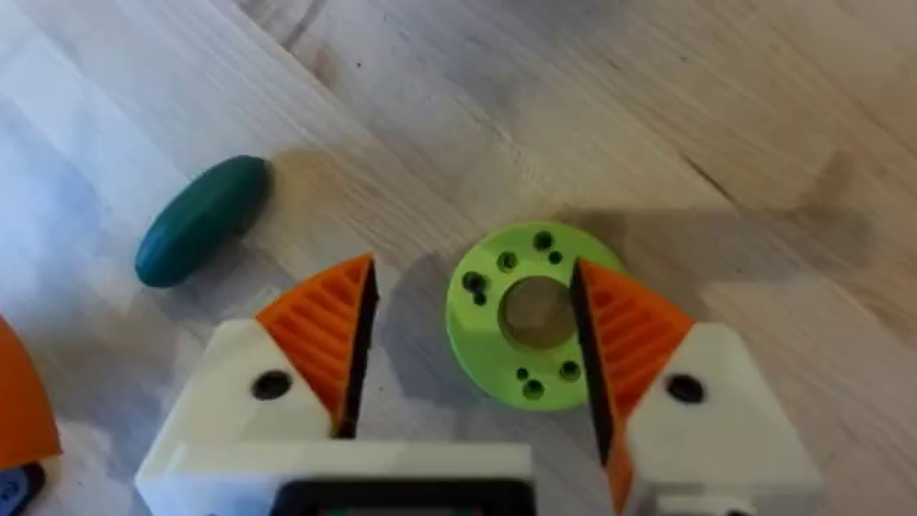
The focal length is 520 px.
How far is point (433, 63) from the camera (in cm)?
26.9
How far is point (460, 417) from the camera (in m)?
0.268
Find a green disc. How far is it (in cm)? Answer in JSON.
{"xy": [526, 374], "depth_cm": 24.6}
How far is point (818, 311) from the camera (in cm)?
23.7
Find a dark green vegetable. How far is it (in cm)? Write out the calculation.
Position in the image: (208, 215)
Opposite edges: (137, 274), (268, 164)
Apparent size = √((268 - 137)² + (274 - 164)²) = 171 px
Physical size ≈ 8.8 cm
Depth = focal length × physical size / apparent size = 520 × 8.8 / 171 = 26.8 cm
